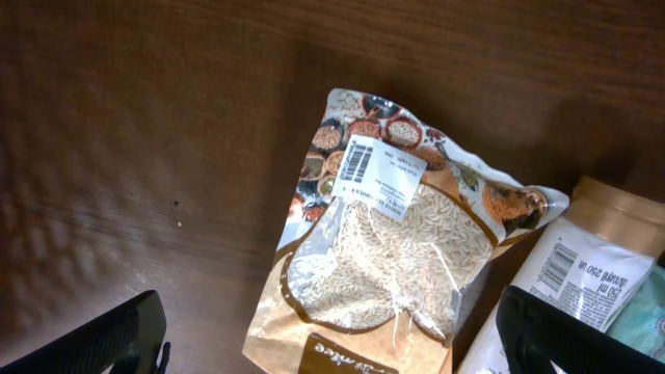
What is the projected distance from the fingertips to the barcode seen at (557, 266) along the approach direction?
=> 7.8 centimeters along the approach axis.
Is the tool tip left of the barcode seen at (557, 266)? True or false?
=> True.
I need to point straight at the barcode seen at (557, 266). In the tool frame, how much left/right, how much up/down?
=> Move the gripper 12.5 centimeters to the right and 4.9 centimeters down.
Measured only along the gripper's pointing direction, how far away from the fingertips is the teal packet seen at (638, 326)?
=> That'd be 7.6 centimeters.
